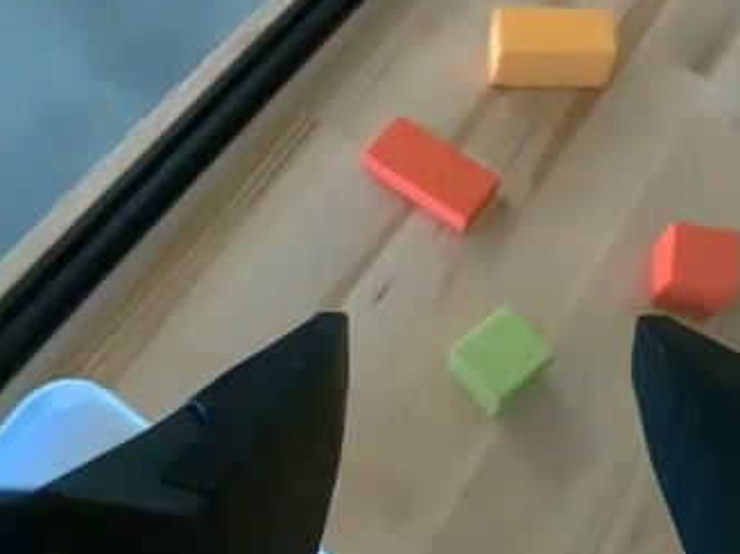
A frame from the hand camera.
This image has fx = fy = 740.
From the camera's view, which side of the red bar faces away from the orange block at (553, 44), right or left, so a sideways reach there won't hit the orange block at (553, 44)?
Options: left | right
left

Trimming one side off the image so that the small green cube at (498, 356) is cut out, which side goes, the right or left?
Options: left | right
right

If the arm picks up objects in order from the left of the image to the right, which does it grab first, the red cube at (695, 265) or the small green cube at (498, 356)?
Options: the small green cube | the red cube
the small green cube

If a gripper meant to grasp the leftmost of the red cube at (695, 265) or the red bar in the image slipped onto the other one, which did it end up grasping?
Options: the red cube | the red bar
the red cube

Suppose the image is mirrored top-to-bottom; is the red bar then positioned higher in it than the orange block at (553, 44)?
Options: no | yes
yes

